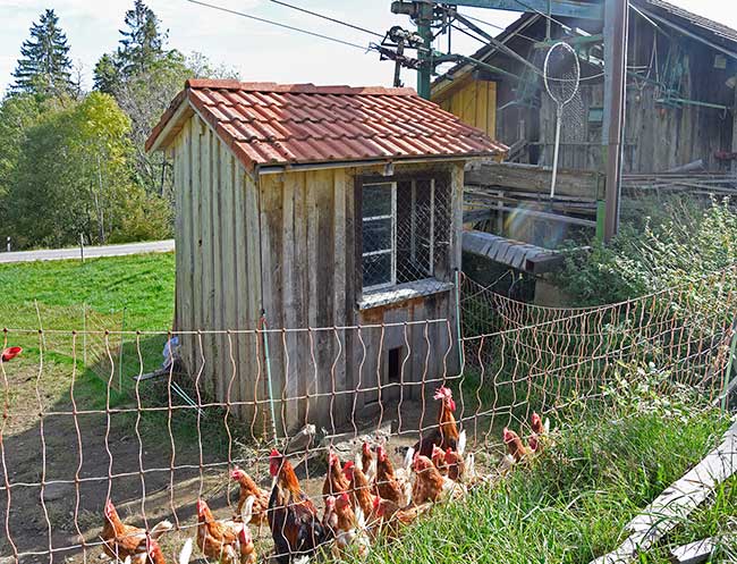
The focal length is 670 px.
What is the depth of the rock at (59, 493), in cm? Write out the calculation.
Opposite edges: (43, 494), (72, 488)
Actual span ~ 26.3 cm
Span in pixels = sqrt((72 - 43)**2 + (494 - 488)**2) = 30 px
Depth = focal length * actual span / span in pixels = 670 * 26.3 / 30 = 587.4 cm
